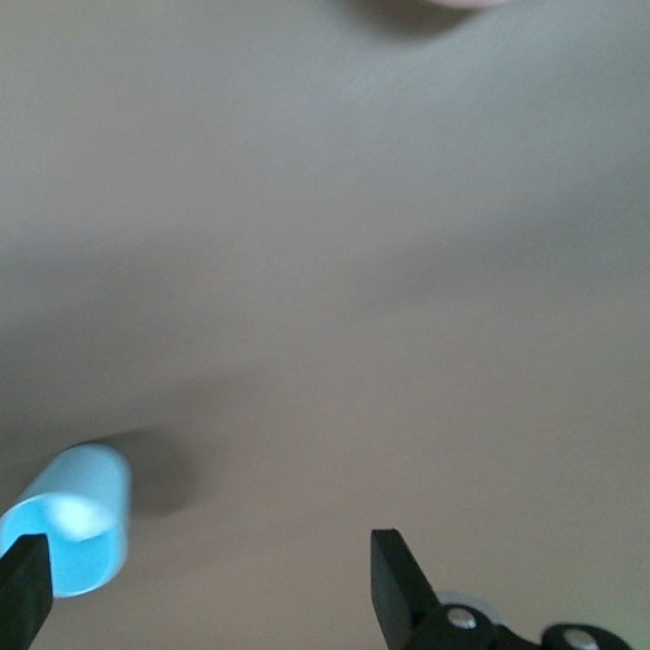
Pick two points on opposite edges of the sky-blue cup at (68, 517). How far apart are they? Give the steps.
Real size ≈ 7.7 cm
Edge pixels: (31, 484), (121, 564)
Size in pixels = √((121 − 31)² + (564 − 484)²) = 120 px
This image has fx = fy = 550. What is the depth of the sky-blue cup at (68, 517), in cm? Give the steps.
Distance = focal length × real size / size in pixels = 550 × 7.7 / 120 = 35.3 cm
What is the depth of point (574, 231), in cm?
37.1
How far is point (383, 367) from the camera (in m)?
0.398
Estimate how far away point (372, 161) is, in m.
0.352
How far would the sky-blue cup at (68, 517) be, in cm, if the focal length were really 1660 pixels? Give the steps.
Distance = focal length × real size / size in pixels = 1660 × 7.7 / 120 = 106.5 cm
